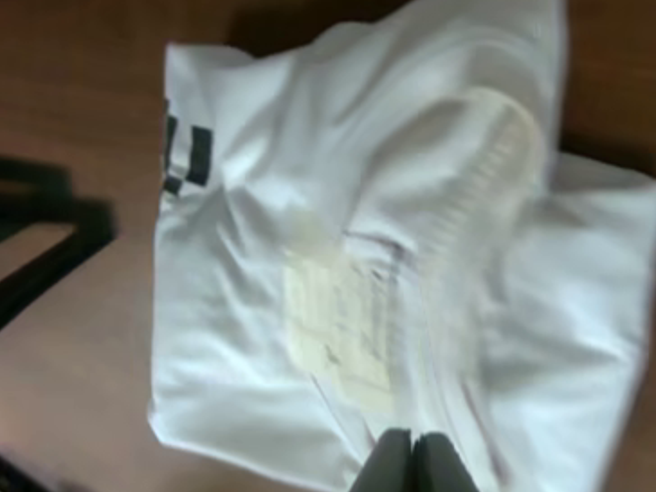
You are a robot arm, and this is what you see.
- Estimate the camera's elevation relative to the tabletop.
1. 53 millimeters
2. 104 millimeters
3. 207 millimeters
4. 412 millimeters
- 3
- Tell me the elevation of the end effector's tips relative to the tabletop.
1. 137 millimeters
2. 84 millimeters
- 1
